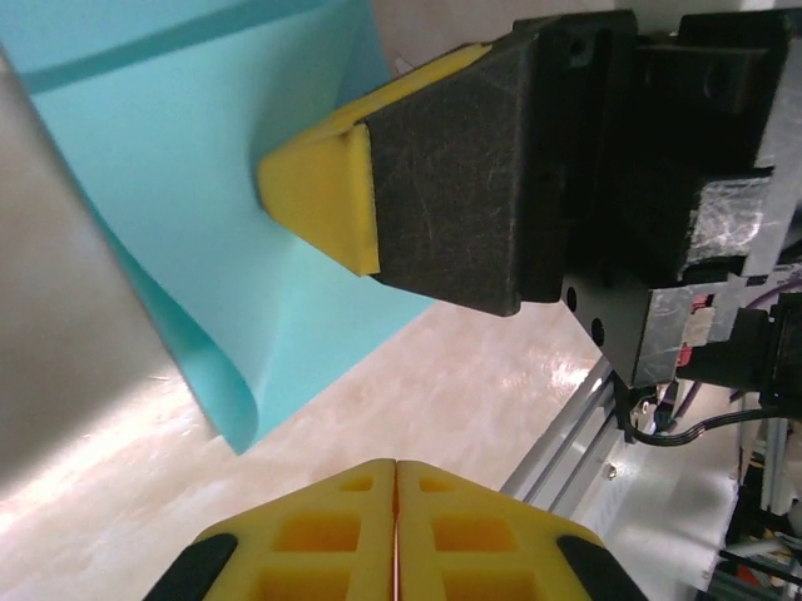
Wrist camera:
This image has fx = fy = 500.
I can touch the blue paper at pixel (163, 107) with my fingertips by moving 53mm left, 64mm up and 49mm forward.
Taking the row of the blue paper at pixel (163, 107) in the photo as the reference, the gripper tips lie below it.
